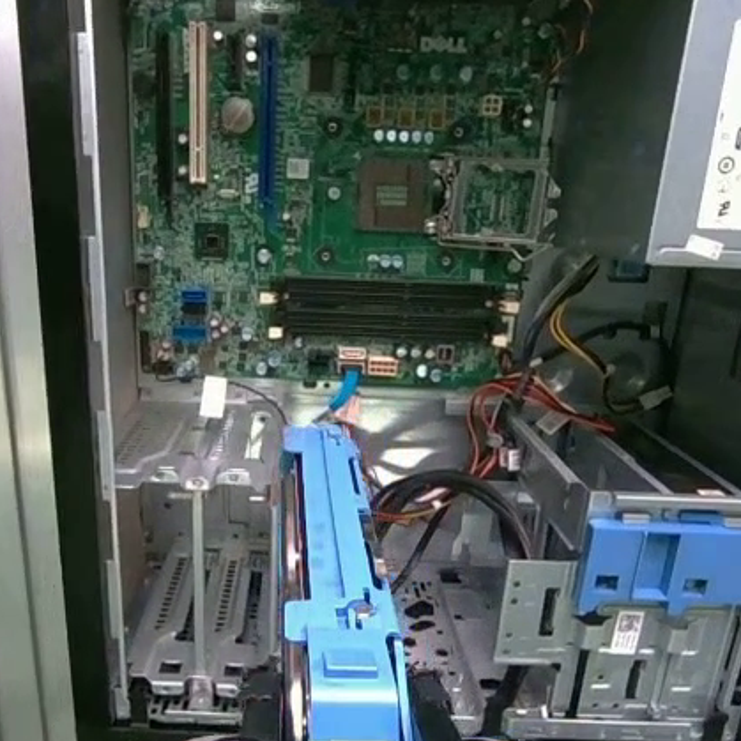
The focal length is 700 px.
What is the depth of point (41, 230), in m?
0.285
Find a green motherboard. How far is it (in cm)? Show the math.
Pixel: (345, 193)
Edges: (134, 189), (553, 195)
Span in the image = √((553 − 134)² + (195 − 189)²) = 419 px
True span ≈ 25.2 cm
Distance = focal length × true span ÷ span in the image = 700 × 25.2 ÷ 419 = 42.1 cm
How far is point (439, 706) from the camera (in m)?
0.135
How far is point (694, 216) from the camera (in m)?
0.292
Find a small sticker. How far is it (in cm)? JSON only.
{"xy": [628, 623], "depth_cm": 35.1}
